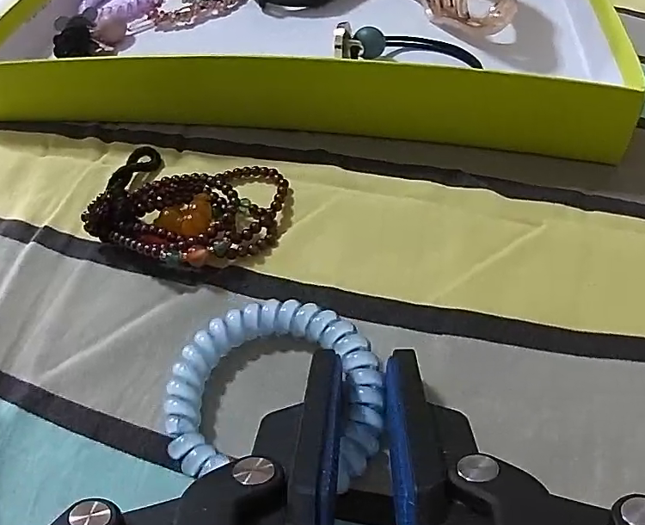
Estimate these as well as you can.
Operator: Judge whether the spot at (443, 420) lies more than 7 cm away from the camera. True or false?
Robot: True
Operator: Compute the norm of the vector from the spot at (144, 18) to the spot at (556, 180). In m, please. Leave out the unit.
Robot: 0.210
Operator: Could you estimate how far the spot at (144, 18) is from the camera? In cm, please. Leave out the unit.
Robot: 23.9
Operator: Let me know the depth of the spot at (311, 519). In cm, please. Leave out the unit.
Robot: 7.2
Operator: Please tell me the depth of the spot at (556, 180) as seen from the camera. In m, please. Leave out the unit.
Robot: 0.161
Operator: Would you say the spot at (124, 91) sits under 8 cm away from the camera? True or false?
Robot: False
